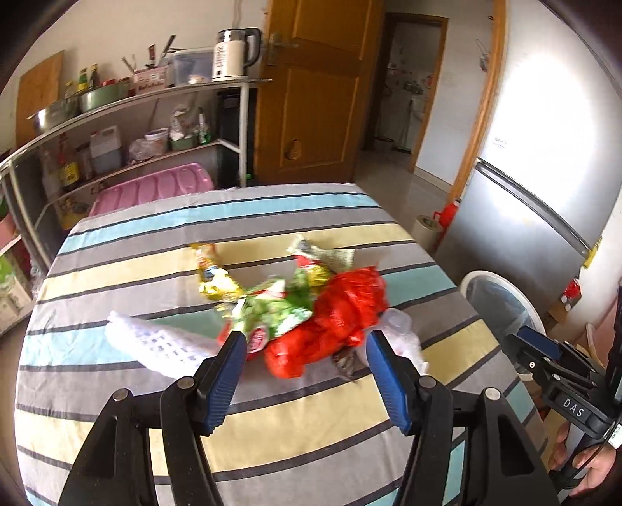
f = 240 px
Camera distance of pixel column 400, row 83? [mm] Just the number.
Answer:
2380
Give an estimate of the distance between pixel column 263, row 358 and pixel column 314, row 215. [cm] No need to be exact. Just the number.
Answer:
24
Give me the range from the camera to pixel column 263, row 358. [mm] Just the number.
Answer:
189
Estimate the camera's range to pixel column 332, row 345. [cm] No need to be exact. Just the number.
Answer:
17
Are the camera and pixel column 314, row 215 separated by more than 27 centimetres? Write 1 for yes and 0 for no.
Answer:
1
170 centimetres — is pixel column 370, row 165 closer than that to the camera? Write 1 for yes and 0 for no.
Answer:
0
